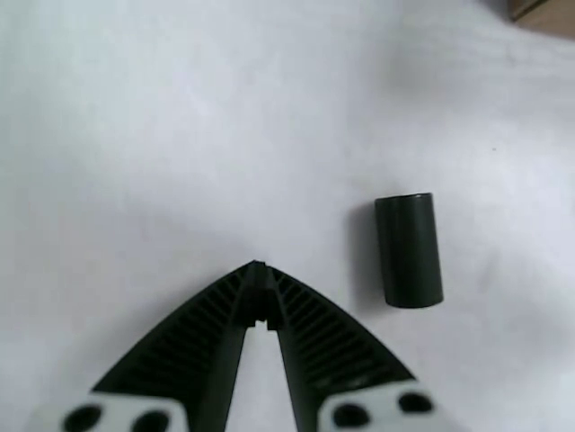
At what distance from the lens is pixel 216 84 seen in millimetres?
134

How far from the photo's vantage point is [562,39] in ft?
0.467

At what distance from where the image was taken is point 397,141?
14.0 cm

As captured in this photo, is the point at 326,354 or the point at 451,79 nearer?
the point at 326,354

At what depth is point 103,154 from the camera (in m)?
0.131

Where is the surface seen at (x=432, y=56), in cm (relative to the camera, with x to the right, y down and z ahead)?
(5.0, -5.5, 14.1)

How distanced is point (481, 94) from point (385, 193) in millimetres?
49

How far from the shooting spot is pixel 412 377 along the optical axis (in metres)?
0.083

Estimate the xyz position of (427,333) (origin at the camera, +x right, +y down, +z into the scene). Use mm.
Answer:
(49, 41, 142)

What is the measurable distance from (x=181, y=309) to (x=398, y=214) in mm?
70

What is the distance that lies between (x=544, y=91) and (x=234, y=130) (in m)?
0.111

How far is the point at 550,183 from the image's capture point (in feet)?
0.477

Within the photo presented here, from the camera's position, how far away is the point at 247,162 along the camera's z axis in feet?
0.444

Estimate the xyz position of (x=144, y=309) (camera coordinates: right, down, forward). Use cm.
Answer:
(-4.7, 3.0, 13.2)

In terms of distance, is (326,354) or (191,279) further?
(191,279)

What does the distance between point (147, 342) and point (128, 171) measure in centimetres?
6.1

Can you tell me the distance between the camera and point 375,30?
0.139 m

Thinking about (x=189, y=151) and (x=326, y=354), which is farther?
(x=189, y=151)

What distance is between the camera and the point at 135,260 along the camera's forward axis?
0.132 metres

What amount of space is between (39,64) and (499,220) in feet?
0.532
